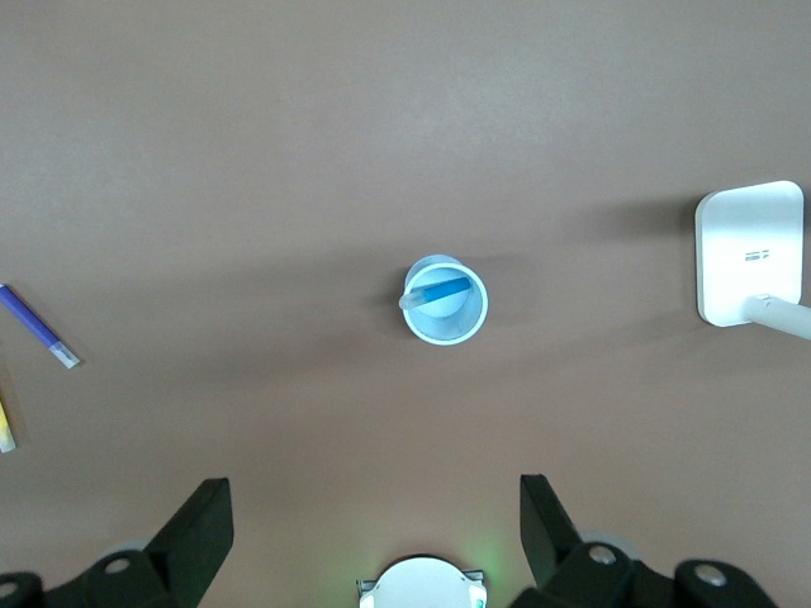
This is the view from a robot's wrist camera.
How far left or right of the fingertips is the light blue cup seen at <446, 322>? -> Right: 2.3 in.
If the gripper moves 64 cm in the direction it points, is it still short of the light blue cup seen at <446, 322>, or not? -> No.
